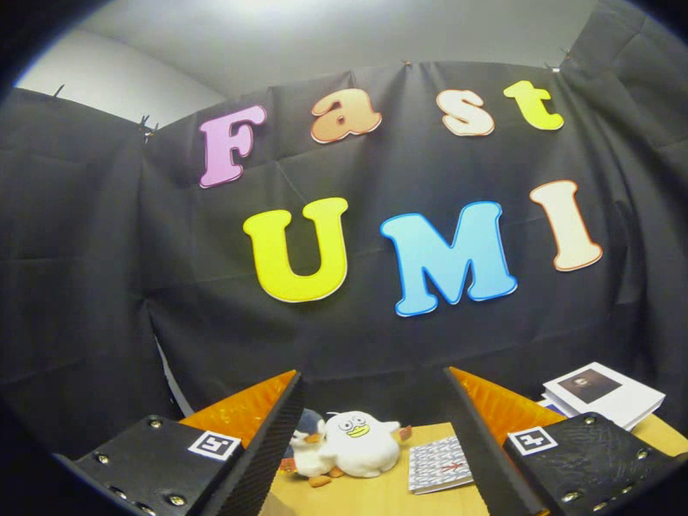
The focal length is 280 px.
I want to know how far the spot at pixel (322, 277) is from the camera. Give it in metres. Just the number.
0.820
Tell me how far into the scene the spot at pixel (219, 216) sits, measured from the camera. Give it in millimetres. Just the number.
912
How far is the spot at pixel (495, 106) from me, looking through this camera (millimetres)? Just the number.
712
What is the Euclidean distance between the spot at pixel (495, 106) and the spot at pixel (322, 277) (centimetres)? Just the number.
85.4
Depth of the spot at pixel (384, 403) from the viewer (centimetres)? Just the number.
74.6
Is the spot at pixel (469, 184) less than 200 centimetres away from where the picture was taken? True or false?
True
